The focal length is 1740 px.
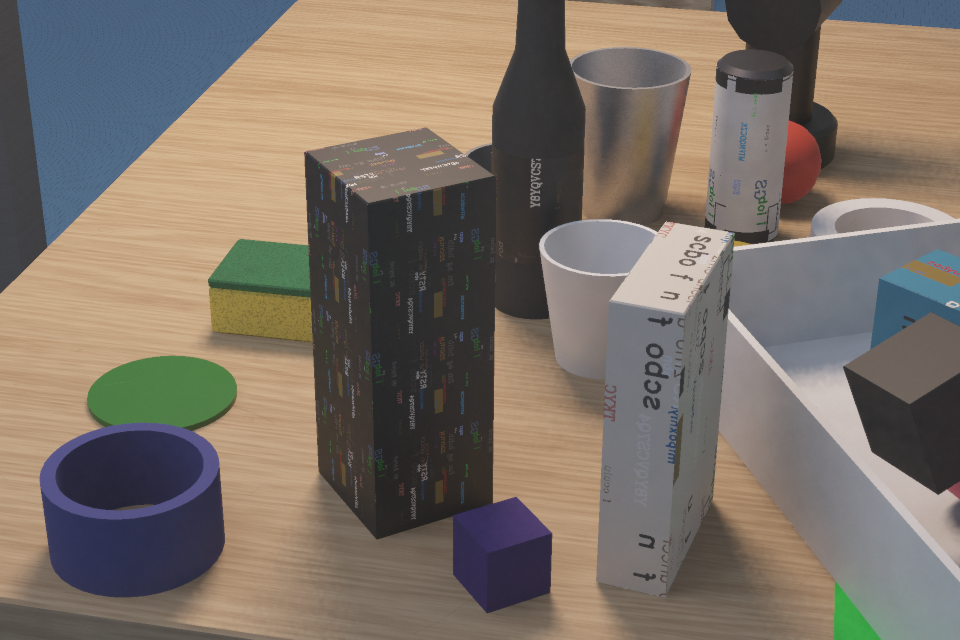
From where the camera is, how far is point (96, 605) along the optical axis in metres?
0.880

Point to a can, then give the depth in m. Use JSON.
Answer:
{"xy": [748, 144], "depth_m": 1.210}

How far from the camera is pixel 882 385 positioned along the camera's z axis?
2.834ft

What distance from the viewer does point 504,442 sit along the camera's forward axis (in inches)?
40.11

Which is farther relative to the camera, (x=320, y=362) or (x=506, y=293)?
(x=506, y=293)

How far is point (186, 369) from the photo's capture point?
1.084 m

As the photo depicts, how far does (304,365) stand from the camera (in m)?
1.098

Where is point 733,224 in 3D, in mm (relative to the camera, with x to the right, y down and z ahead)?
(181, -68, 1241)

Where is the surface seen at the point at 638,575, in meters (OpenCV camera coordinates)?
(0.081, 0.130, 0.887)

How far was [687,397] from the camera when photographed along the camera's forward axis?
33.48 inches

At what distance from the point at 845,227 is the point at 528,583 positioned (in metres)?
0.488

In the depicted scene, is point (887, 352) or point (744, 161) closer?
point (887, 352)

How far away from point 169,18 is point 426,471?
302.4cm

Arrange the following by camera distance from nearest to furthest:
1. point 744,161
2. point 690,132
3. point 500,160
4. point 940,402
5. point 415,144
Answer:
point 940,402 → point 415,144 → point 500,160 → point 744,161 → point 690,132

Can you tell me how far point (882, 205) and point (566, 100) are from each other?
296mm

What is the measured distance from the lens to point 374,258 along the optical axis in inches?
33.60

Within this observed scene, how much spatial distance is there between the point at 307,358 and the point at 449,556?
23.2 cm

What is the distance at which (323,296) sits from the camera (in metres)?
0.919

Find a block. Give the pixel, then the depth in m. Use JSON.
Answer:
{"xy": [913, 400], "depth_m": 0.844}
